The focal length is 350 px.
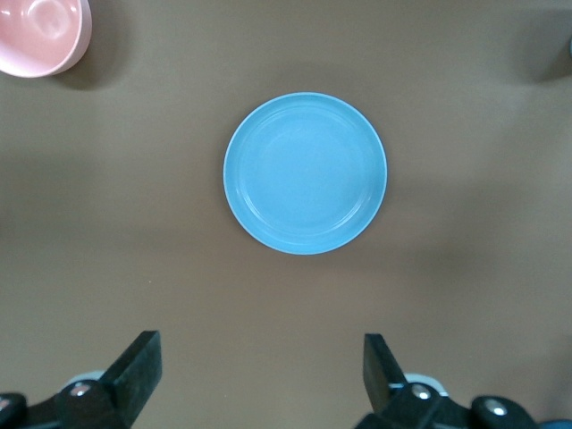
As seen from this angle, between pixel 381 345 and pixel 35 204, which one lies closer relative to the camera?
pixel 381 345

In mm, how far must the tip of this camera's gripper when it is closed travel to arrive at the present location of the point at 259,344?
375

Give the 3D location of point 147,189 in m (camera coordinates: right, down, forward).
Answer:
(-0.185, -0.036, 0.455)

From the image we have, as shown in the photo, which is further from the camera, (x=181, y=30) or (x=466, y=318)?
(x=466, y=318)

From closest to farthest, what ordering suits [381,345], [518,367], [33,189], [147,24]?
[381,345] → [147,24] → [33,189] → [518,367]

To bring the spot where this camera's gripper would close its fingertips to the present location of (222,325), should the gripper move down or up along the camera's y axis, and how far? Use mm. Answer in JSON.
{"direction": "down", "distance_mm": 102}

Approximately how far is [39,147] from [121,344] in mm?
303

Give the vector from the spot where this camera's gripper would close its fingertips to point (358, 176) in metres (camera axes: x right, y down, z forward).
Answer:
(0.100, -0.109, 0.273)

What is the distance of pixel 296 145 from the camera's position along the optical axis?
43.0cm

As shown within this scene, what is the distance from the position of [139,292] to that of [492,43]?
1.829 ft

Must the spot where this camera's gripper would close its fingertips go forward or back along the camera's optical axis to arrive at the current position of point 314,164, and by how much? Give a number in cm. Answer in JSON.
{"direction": "forward", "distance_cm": 27.3}

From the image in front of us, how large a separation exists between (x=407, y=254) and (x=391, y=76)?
9.06 inches

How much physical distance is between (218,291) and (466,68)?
1.408 ft

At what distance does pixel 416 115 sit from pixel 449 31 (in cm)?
9.8

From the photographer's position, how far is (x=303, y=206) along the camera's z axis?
17.72 inches

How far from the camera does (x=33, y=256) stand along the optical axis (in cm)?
48.6

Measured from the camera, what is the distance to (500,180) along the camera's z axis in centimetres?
43.9

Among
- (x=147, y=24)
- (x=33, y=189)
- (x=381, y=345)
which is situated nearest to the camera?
(x=381, y=345)

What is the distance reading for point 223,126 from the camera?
43.2 cm

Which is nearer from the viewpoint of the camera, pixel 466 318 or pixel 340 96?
pixel 340 96

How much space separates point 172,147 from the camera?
17.35 inches

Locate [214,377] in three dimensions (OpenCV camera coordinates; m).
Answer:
(-0.115, 0.250, 0.532)

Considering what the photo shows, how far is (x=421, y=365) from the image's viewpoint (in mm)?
515

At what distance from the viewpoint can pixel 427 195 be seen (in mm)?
448

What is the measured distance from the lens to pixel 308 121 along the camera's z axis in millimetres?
422

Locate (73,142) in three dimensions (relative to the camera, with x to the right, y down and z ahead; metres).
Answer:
(-0.277, -0.095, 0.442)

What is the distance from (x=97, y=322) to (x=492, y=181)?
0.587 m
